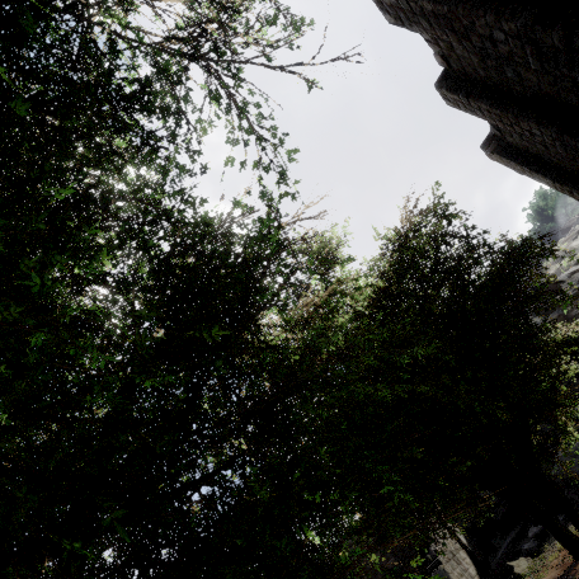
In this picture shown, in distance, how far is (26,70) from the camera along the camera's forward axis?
284 cm

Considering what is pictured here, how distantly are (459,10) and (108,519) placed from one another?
9844 mm

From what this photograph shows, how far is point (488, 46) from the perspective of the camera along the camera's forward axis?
869 centimetres

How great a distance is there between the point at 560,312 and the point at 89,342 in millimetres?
28996

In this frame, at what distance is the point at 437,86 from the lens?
12995mm

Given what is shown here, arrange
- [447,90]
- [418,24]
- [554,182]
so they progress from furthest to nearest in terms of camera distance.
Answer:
[554,182] > [447,90] > [418,24]

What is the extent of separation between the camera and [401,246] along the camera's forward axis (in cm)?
996

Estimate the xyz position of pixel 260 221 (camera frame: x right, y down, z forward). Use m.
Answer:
(-0.18, -0.43, 2.76)

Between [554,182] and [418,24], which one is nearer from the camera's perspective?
[418,24]

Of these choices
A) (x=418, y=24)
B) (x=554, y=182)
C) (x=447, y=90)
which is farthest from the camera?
(x=554, y=182)

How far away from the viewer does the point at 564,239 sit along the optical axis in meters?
52.5

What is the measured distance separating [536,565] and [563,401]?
10.7m

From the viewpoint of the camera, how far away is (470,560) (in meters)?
19.8

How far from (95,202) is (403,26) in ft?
33.4

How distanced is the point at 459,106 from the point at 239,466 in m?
13.8

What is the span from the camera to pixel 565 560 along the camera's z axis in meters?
14.2

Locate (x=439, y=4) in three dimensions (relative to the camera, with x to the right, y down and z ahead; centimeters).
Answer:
(296, -548, 846)

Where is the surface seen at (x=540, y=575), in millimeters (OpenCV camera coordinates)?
(10047, 11483, 14601)

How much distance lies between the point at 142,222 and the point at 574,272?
1216 inches

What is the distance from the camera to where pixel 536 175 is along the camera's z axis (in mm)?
15561

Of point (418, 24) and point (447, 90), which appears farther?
point (447, 90)

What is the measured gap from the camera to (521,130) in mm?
11906
